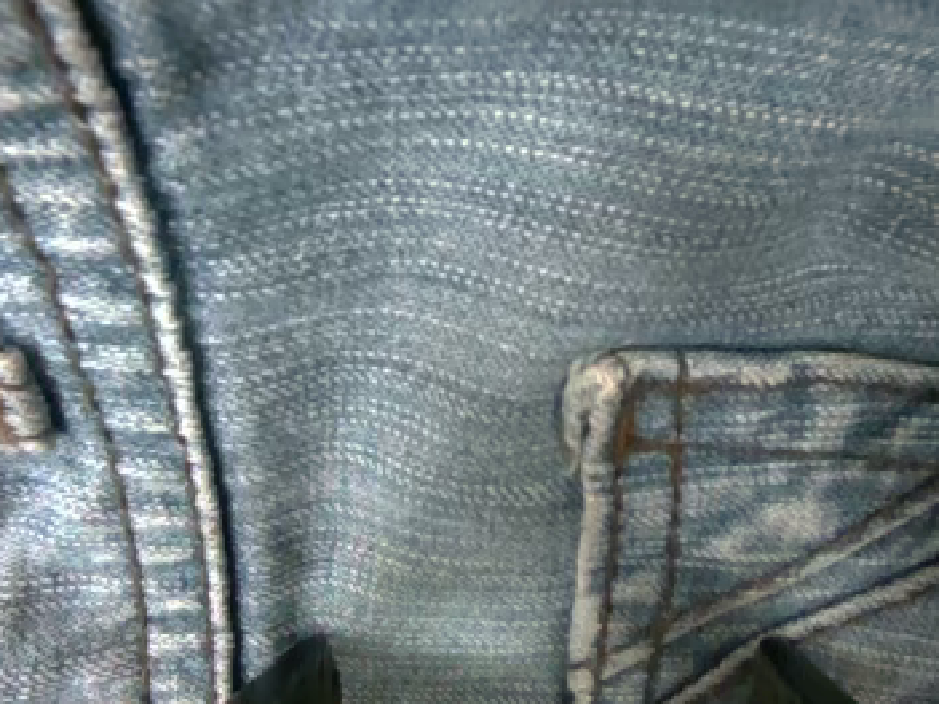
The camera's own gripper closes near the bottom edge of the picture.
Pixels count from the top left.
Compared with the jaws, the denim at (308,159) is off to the left.
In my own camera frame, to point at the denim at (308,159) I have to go up.
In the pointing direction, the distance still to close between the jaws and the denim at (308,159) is 1 cm.
